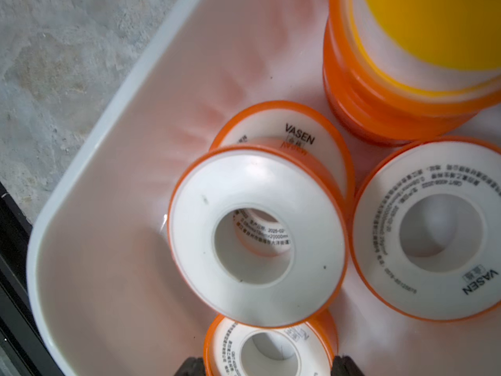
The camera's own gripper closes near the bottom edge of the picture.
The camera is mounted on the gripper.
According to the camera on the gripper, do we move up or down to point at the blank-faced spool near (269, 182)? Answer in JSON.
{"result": "up"}

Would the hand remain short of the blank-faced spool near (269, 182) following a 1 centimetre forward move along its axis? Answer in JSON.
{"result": true}

